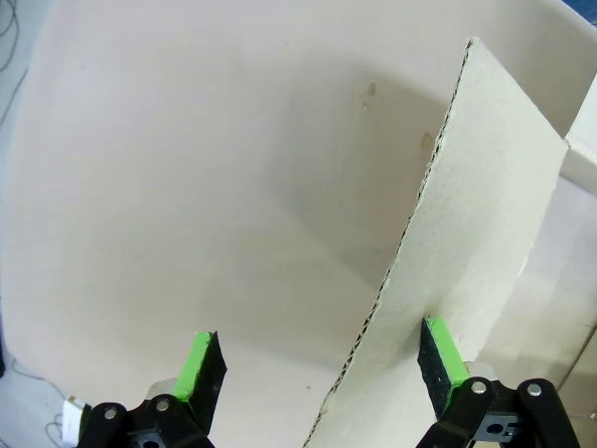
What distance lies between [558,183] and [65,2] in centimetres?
48.8

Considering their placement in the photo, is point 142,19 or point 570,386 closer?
point 142,19

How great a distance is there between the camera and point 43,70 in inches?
10.60

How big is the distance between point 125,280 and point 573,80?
18.06 inches

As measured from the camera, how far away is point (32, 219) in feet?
1.002

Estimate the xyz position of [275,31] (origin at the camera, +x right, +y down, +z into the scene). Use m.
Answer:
(-0.017, -0.149, 0.257)

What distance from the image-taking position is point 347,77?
0.263 metres

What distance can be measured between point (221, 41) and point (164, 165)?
0.111m

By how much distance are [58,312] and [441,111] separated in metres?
0.421

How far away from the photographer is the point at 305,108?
270mm

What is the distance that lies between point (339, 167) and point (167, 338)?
0.226m

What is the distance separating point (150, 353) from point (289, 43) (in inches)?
12.36

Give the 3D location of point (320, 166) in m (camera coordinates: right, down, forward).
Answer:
(0.017, -0.044, 0.281)

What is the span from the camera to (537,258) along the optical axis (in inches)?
11.20

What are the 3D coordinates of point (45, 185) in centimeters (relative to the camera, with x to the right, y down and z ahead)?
(-24.6, -3.8, 29.6)

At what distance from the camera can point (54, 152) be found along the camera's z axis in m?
0.288

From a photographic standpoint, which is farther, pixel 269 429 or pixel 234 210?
pixel 269 429

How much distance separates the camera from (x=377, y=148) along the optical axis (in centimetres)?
27.5

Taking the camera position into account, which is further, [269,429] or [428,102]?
[269,429]

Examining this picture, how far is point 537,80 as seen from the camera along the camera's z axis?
0.827ft

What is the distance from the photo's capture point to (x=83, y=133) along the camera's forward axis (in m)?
0.282
